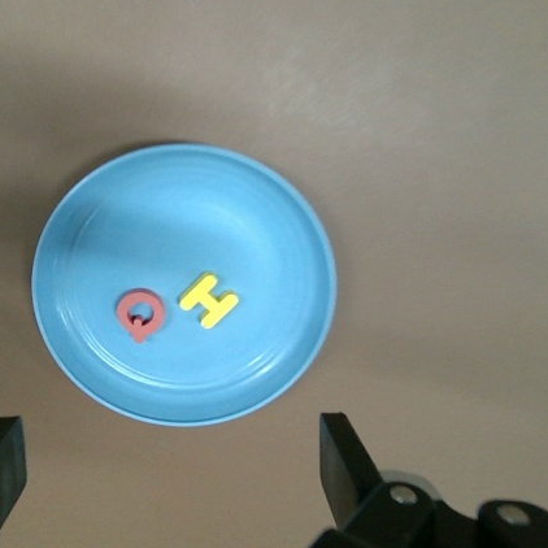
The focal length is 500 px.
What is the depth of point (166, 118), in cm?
32.1
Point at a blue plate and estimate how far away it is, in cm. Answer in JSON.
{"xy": [187, 235], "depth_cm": 33.5}
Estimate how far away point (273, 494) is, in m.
0.40
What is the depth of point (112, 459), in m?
0.39
